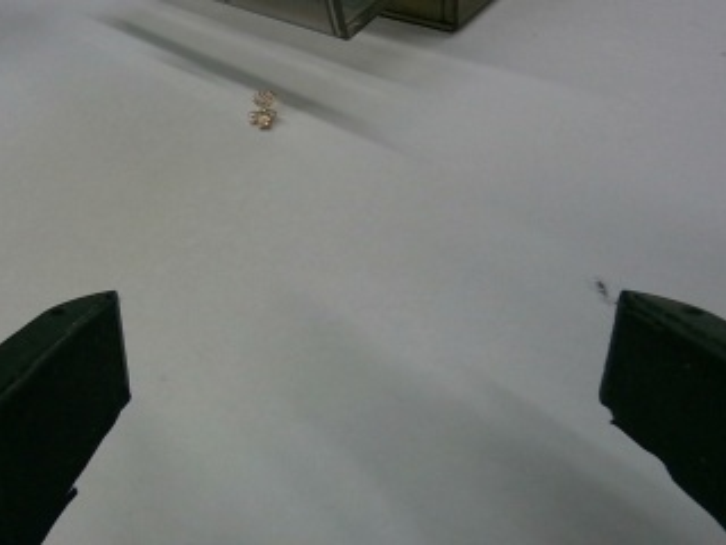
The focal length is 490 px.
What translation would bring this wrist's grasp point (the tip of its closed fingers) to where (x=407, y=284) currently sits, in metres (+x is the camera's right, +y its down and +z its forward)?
(0.015, -0.002, 0.045)

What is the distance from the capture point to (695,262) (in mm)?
149

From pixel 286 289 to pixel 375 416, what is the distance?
0.174 feet

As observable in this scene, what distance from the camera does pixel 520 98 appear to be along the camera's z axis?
0.670 ft

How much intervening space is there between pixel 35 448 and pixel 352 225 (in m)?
0.128

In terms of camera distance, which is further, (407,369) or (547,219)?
(547,219)

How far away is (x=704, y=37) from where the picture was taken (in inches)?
8.23

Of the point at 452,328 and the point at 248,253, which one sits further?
the point at 248,253

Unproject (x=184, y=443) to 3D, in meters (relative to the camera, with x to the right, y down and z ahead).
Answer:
(-0.051, 0.049, 0.136)

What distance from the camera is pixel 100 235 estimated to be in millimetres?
195

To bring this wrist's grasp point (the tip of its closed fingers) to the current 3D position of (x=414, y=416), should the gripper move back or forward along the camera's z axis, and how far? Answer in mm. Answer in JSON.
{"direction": "forward", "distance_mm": 20}

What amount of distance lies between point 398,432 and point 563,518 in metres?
0.041

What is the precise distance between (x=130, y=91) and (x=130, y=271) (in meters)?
0.134

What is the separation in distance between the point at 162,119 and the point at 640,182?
0.209 meters

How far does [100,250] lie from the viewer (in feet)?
0.620

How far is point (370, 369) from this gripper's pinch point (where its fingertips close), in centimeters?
3.7

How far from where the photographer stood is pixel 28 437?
60 mm

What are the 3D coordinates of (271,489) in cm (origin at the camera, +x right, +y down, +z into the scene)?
(-2.4, 5.6, 12.6)

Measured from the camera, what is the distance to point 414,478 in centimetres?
12.4

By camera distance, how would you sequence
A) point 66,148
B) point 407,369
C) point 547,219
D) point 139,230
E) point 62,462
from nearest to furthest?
point 62,462 < point 407,369 < point 547,219 < point 139,230 < point 66,148

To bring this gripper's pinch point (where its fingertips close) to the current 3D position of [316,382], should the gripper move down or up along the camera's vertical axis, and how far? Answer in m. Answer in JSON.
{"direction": "down", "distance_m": 0.025}

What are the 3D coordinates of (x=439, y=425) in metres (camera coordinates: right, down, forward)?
(0.019, 0.040, 0.130)

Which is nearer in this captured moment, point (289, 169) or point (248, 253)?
point (248, 253)

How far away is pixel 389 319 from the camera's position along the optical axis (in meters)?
0.151

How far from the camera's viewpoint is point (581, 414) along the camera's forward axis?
12.8 cm

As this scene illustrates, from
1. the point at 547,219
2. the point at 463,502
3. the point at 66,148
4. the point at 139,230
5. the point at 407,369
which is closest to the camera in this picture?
the point at 463,502

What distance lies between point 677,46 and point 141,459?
0.248 meters
